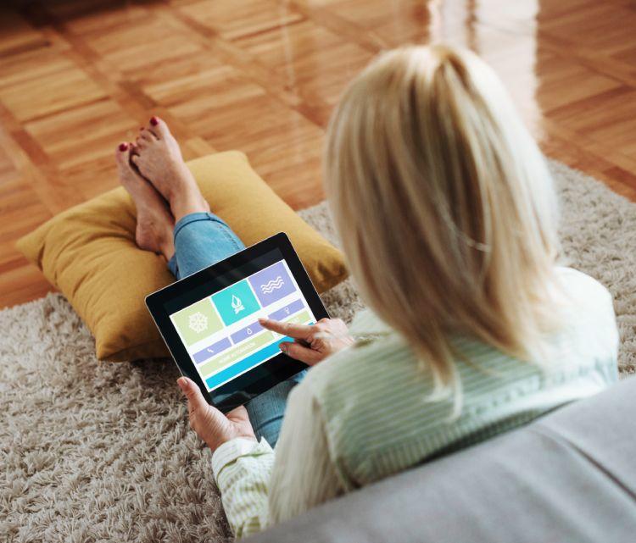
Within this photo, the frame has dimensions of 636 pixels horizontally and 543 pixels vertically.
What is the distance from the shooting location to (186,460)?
1375 millimetres

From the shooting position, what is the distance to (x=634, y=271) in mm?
1669

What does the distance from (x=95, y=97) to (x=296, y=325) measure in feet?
6.25

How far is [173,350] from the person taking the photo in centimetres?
132

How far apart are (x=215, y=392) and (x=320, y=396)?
64cm

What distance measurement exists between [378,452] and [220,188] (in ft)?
3.98

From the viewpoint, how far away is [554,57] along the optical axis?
2.68 m

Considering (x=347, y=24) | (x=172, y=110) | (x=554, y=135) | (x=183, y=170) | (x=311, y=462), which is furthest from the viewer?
(x=347, y=24)

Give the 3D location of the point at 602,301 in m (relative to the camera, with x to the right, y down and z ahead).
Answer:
(0.30, 0.03, 0.81)

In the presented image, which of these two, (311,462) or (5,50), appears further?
(5,50)

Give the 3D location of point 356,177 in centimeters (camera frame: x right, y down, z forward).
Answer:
(3, -8, 67)

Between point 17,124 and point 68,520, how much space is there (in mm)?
1808

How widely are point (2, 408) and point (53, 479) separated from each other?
244 mm

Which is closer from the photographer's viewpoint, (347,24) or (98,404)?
(98,404)

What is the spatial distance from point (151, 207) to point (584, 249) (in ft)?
3.29

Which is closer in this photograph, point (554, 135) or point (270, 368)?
point (270, 368)

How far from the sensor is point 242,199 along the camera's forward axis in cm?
178

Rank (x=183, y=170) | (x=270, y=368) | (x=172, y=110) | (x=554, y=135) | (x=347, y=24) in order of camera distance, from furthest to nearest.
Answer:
(x=347, y=24), (x=172, y=110), (x=554, y=135), (x=183, y=170), (x=270, y=368)

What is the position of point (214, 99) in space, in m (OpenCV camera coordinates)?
(-0.37, -0.61, 2.69)

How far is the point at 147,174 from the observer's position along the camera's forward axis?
178cm

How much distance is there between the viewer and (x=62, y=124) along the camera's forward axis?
2645mm

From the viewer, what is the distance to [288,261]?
1402 mm

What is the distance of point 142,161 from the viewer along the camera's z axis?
180 cm
